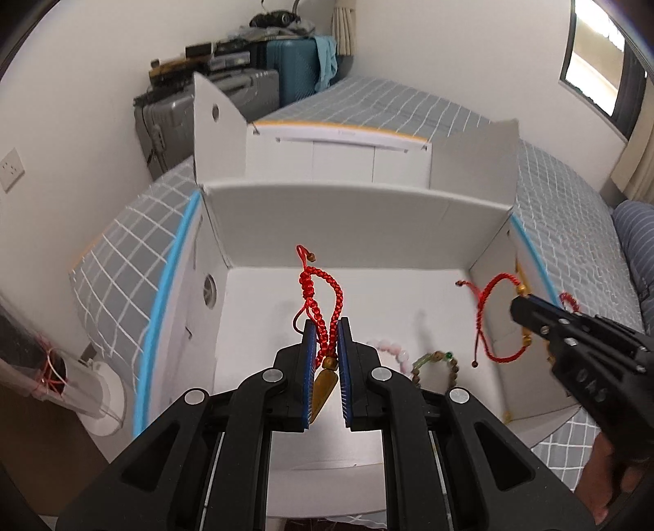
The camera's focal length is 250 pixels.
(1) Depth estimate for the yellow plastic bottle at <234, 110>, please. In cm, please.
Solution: Not found
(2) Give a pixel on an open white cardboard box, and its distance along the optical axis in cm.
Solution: <348, 213>, 23.2 cm
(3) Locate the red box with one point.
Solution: Not in the image
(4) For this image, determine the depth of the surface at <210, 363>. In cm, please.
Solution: 21.3 cm
